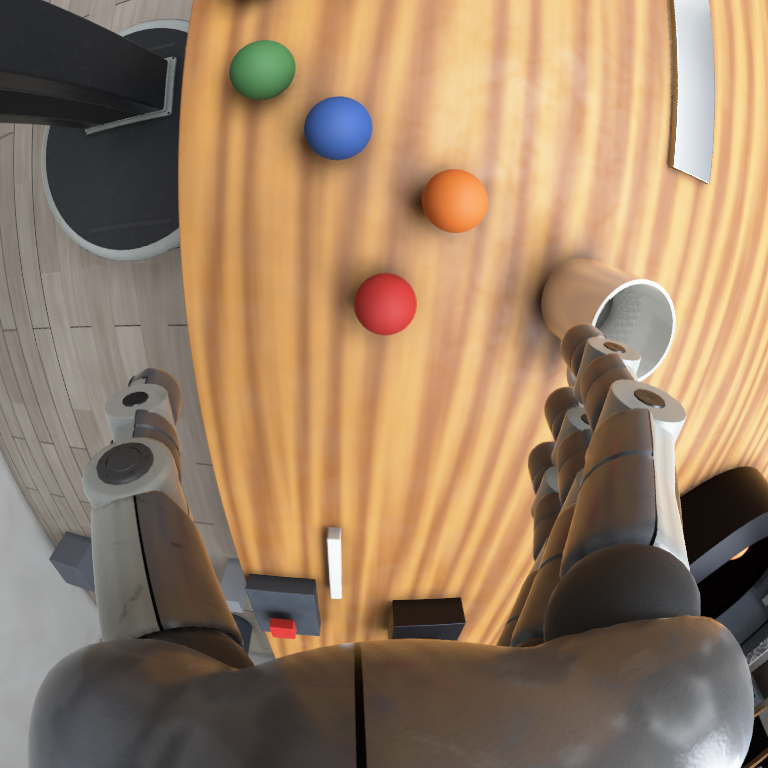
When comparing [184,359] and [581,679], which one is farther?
[184,359]

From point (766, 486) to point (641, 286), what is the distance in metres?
0.540

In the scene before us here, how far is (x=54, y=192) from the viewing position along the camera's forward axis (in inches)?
24.96

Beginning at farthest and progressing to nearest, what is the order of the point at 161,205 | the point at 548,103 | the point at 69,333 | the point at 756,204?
1. the point at 69,333
2. the point at 161,205
3. the point at 756,204
4. the point at 548,103

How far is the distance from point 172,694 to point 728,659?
61 mm

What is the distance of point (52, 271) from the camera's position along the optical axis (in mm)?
960

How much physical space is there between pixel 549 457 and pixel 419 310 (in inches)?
7.85

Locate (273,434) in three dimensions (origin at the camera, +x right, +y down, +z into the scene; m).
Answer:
(-0.114, 0.052, 0.387)

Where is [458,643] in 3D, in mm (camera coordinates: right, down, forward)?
(8, 28, 36)

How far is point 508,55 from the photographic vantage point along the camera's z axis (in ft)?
0.749

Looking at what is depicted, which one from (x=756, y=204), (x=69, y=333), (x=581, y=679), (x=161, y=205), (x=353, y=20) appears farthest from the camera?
(x=69, y=333)

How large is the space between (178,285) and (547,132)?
1.082m

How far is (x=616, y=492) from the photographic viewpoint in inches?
2.23

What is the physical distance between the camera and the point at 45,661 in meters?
1.271

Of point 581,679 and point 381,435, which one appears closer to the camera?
point 581,679

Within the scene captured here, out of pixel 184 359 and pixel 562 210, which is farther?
pixel 184 359

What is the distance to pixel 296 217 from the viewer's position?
0.292m

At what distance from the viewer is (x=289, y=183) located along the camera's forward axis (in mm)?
278

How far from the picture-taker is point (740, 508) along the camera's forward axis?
39.5 centimetres

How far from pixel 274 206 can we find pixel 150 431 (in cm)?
24.0

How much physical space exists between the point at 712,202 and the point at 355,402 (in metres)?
0.445

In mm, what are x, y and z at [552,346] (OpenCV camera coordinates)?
(164, -36, 353)

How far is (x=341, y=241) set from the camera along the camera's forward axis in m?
0.303
